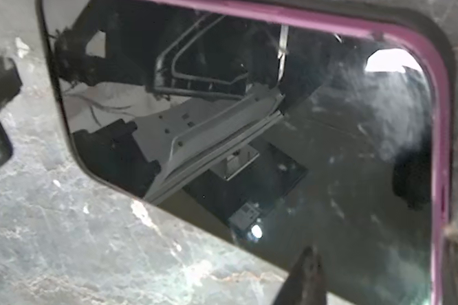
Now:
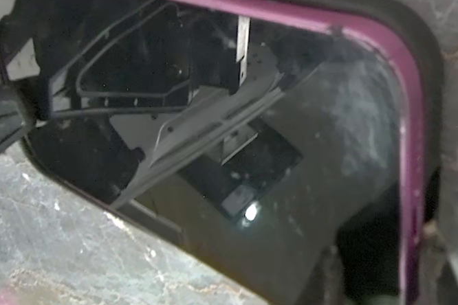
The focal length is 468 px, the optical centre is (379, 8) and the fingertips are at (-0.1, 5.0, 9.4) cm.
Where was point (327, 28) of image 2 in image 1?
[370, 34]
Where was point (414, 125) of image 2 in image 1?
[442, 112]
